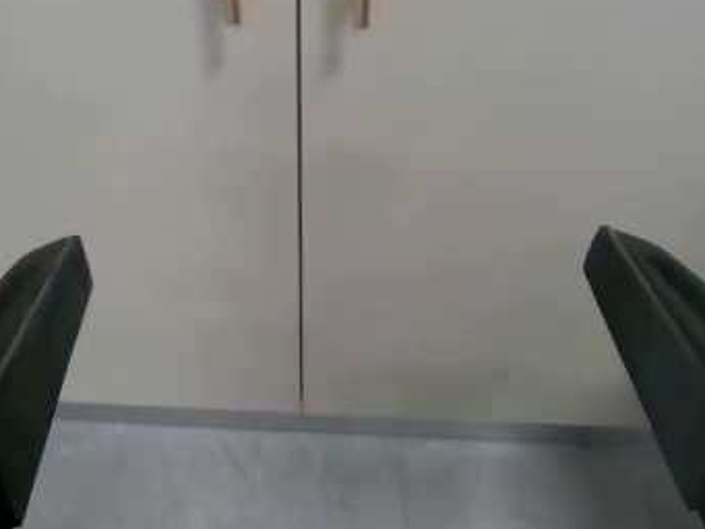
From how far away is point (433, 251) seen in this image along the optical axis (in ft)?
1.806

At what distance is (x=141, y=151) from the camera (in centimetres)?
47.2

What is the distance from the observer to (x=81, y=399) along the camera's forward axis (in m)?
0.647

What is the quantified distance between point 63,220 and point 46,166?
0.159ft

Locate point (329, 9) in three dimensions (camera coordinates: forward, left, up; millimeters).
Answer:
(414, 15, 153)

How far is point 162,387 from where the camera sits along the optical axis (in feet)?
2.095

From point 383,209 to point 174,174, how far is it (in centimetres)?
15.7

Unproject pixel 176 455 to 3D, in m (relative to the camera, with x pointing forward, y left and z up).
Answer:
(0.731, 0.196, -0.212)

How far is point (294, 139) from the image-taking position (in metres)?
0.472

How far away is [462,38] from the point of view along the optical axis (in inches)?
17.09

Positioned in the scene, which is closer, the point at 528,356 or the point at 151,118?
the point at 151,118

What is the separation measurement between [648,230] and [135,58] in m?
0.400

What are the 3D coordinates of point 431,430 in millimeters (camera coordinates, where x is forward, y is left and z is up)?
(770, -85, -188)

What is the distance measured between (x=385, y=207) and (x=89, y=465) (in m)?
0.448

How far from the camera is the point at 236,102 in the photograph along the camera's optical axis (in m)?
0.451

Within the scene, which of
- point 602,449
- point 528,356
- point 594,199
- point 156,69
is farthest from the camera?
point 602,449

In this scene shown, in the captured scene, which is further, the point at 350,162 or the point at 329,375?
the point at 329,375

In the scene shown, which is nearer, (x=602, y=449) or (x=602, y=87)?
(x=602, y=87)

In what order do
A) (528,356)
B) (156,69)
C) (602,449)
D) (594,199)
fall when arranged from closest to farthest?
(156,69)
(594,199)
(528,356)
(602,449)

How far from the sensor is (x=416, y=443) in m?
0.775

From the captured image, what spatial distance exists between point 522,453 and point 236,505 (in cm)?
32.3

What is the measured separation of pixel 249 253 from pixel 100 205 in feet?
0.392

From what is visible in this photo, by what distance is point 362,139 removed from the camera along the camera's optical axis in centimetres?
47.9
